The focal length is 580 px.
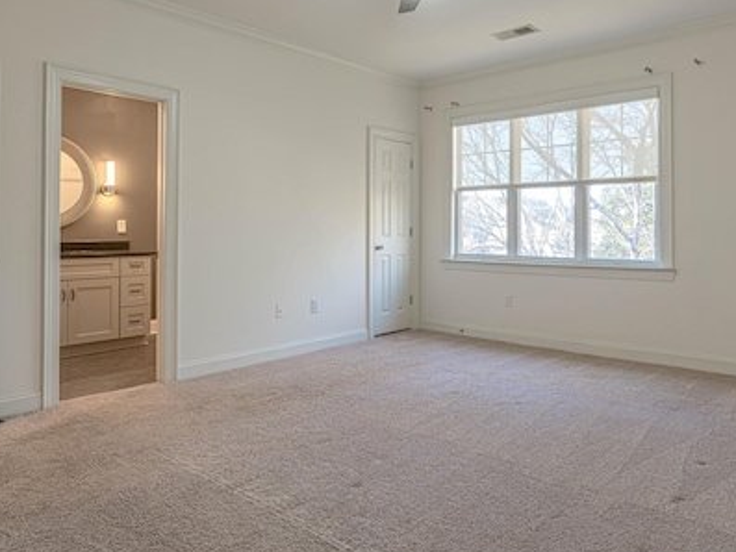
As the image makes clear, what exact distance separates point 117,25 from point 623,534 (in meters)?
4.20

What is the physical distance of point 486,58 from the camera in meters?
5.51

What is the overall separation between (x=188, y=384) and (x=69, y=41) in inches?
99.3

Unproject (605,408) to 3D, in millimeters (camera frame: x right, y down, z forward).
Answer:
(1526, 841, 3826)

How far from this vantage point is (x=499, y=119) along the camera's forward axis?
19.3ft

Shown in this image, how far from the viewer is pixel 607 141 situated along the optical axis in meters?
5.25

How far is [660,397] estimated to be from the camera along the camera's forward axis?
4080 mm

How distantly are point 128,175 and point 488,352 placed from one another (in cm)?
414

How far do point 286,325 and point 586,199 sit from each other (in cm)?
303

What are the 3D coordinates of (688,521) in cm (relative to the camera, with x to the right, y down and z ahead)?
(127, 97, 240)

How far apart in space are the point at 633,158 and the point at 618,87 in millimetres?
643

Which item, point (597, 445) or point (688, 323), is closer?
point (597, 445)

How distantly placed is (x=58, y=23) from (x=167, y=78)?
0.81 metres

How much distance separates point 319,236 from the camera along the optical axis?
546 centimetres

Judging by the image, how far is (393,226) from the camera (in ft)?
20.6

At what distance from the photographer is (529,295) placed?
5.77 metres

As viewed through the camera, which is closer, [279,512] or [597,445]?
[279,512]

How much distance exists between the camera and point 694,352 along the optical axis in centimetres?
488

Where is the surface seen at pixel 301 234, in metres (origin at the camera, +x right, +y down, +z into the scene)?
(-0.62, -0.40, 5.29)

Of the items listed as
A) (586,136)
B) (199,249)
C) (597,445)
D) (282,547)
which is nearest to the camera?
(282,547)

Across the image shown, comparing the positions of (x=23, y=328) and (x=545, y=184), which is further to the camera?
(x=545, y=184)

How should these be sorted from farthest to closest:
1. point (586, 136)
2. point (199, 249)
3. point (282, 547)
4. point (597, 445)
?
point (586, 136)
point (199, 249)
point (597, 445)
point (282, 547)

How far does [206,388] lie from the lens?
13.8 ft
